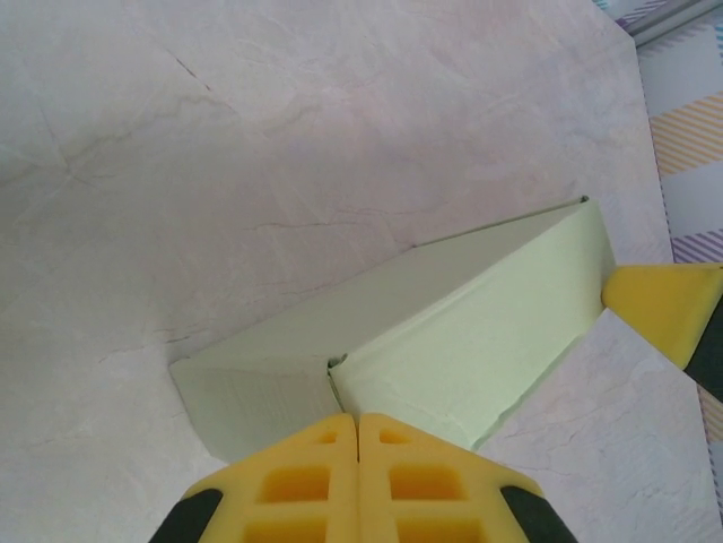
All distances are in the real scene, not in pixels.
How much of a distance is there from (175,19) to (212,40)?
0.66 inches

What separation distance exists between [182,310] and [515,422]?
22.7 cm

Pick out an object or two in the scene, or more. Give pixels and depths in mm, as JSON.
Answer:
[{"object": "box", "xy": [452, 329], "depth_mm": 117}]

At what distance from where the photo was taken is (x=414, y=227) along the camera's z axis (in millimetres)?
262

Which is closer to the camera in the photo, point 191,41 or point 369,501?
point 369,501

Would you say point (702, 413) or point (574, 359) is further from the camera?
point (702, 413)

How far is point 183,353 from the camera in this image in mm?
170

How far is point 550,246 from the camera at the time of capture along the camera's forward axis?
5.94 inches

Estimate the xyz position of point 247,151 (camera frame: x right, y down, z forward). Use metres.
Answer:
(-0.049, -0.056, 0.202)

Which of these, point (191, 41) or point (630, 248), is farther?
point (630, 248)

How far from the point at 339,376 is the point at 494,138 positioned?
0.951 ft

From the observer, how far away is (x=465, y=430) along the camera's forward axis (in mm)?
115

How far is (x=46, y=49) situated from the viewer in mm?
158

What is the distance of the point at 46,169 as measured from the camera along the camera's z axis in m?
0.15

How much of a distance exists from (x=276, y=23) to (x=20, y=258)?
162 millimetres

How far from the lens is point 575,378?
0.35m

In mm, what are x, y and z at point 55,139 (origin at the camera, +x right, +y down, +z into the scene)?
(-106, -47, 155)

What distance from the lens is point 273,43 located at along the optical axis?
22.1 cm
